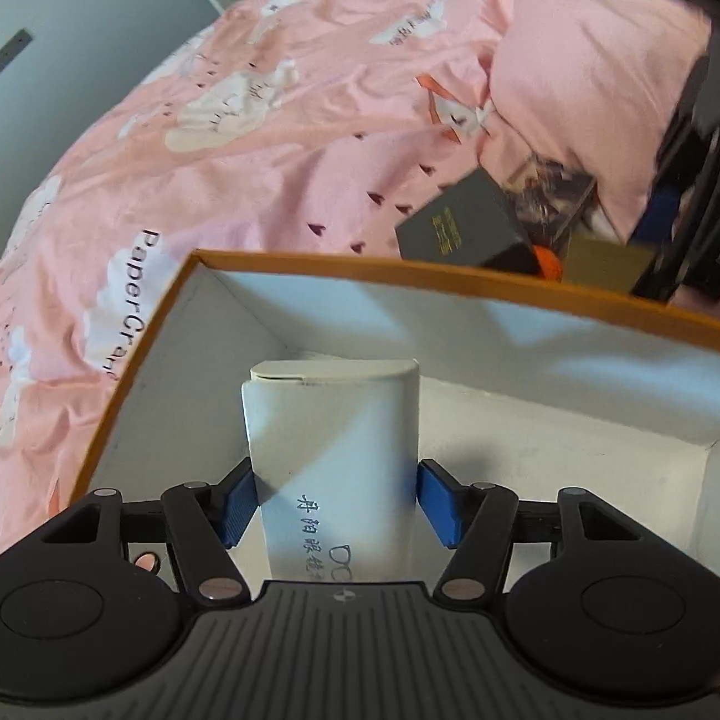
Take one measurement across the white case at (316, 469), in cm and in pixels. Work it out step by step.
Physical size: about 5.0 cm
Opposite edges: (253, 471), (416, 467)
Size in the image = sqrt((416 - 253)^2 + (471 - 467)^2) = 163 px
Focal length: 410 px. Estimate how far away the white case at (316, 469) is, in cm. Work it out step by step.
Depth = focal length * physical size / size in the image = 410 * 5.0 / 163 = 12.6 cm
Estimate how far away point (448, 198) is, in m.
0.221
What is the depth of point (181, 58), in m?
0.731
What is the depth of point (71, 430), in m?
0.351
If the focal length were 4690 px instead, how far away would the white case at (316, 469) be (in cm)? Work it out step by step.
Depth = focal length * physical size / size in the image = 4690 * 5.0 / 163 = 143.9 cm
